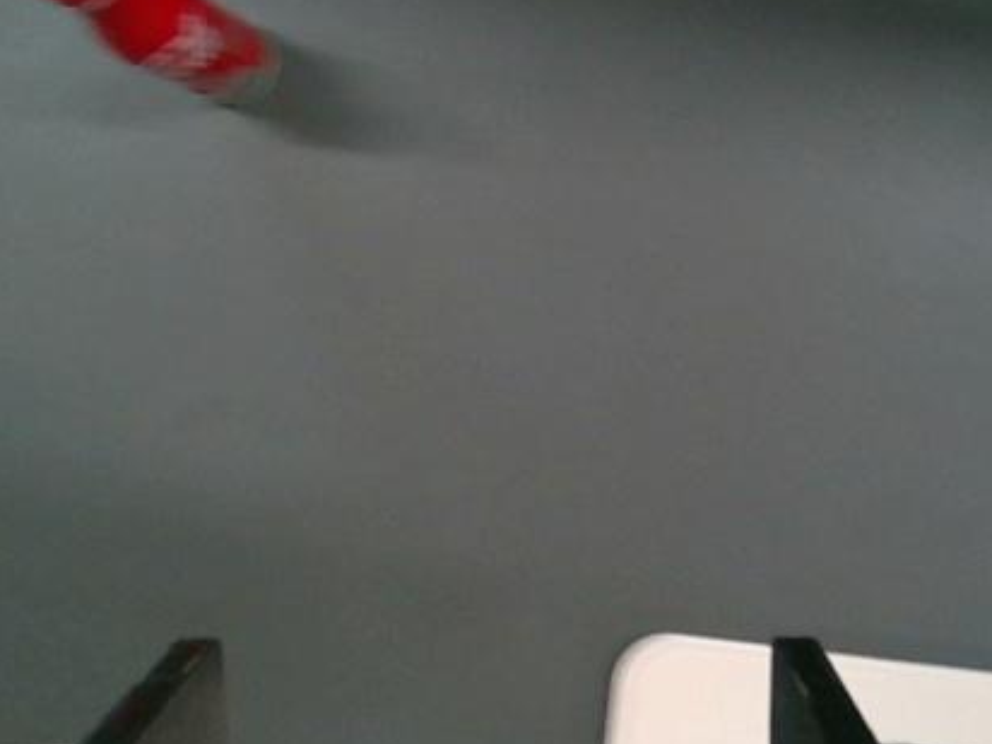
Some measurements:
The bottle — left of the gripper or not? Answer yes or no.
yes

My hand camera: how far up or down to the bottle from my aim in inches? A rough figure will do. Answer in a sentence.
In the gripper's frame, the bottle sits relative to its pointing line, up or down, at 7 inches up.

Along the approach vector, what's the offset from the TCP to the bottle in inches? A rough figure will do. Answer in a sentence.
The forward distance from the fingertips along the gripper's pointing direction to the bottle is 11 inches.

